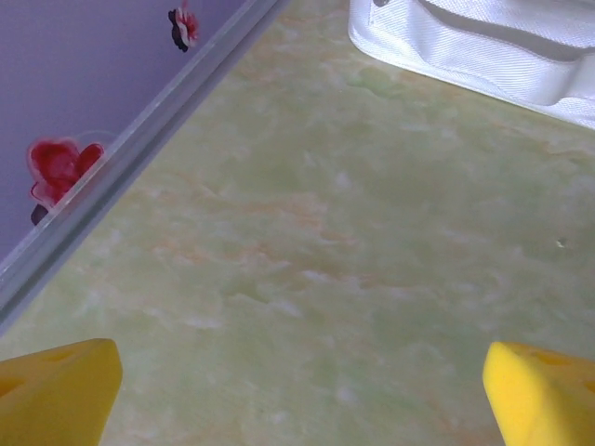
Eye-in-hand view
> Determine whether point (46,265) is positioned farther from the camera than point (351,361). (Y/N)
Y
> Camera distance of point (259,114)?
281 mm
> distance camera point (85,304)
219 mm
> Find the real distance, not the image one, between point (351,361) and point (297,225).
88 mm
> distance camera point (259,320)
209 mm
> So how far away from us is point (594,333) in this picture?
195 mm
